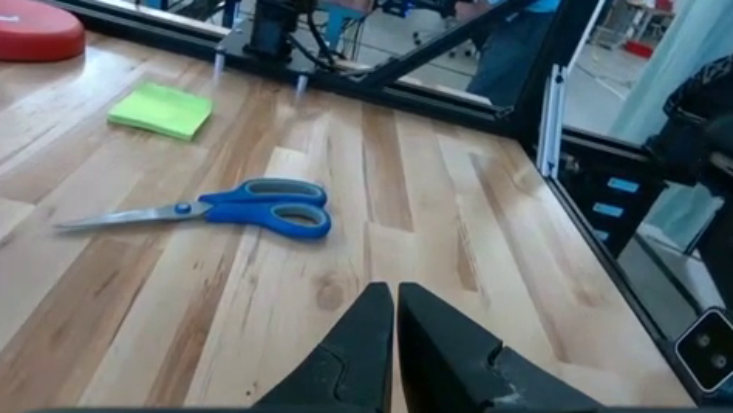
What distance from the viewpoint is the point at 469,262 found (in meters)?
0.405

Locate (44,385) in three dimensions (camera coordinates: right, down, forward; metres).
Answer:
(-0.146, 0.081, 0.219)

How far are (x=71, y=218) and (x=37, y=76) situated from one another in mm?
248

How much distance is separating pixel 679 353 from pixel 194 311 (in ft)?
1.074

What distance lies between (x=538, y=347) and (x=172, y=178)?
299mm

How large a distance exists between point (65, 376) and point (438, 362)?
221 millimetres

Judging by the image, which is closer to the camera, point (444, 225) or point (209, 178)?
point (209, 178)

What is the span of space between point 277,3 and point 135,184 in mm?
343

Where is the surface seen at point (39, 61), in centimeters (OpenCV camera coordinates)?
(-33.8, -15.0, 51.1)

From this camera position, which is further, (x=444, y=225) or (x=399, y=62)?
(x=399, y=62)

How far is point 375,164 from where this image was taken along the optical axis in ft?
1.695

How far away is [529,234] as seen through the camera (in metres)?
0.474

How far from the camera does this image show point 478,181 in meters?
0.549

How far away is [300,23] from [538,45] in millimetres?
316

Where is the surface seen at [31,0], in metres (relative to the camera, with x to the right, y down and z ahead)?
(-0.390, -0.239, 0.577)

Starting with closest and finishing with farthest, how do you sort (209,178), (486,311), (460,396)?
(460,396) < (486,311) < (209,178)

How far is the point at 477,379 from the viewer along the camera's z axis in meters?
0.064

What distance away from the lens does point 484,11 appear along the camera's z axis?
63.9 cm

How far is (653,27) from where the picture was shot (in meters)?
4.021

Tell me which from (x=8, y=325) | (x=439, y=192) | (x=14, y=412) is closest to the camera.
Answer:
(x=14, y=412)

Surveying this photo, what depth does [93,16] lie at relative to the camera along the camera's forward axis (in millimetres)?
632

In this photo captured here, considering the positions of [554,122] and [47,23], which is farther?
[554,122]

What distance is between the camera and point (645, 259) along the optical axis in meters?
2.389
